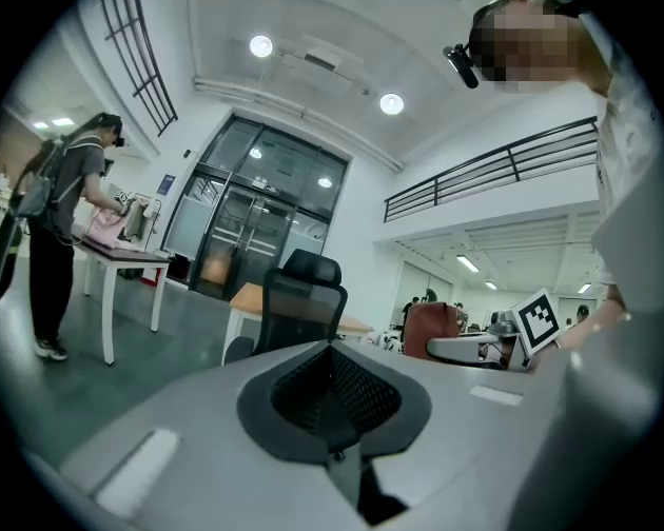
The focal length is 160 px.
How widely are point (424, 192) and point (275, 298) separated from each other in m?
3.485

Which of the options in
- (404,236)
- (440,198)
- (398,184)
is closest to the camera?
(440,198)

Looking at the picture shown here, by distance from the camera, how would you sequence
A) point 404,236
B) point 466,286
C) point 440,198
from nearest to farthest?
point 440,198
point 404,236
point 466,286

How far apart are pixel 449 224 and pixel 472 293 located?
4.044 m

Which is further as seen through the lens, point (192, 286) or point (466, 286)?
point (466, 286)

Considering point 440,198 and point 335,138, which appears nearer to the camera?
point 440,198

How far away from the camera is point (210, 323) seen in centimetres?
169.3

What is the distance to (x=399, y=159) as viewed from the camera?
376.1 centimetres

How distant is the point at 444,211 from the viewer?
226.9cm

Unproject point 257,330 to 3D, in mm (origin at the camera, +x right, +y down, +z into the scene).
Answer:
(-1083, 949, 2106)

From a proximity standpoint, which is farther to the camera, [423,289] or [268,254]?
[423,289]

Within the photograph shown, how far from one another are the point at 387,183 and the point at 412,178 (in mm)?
722

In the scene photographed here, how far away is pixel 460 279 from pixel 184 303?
749.4 cm

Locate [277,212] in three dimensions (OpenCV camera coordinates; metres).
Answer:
(-1.150, -1.135, 3.189)

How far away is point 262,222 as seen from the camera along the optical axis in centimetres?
307.9

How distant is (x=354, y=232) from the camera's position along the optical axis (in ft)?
11.614

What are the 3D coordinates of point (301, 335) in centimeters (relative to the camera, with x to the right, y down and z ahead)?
(-15.9, 37.4, 79.9)

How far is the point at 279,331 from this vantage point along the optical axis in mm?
756

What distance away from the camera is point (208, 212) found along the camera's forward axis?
262.4 centimetres

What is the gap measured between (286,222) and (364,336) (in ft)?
9.429

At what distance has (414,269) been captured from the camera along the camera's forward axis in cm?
417.3

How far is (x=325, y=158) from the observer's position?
3549 mm

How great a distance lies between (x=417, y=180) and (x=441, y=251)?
6.008ft
